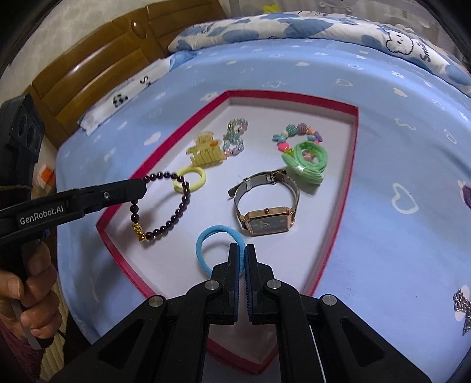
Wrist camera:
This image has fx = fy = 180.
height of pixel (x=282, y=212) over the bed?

0.9 inches

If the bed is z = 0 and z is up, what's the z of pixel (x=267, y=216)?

0.9 inches

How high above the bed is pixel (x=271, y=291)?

2.0 inches

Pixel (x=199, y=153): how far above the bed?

0.7 inches

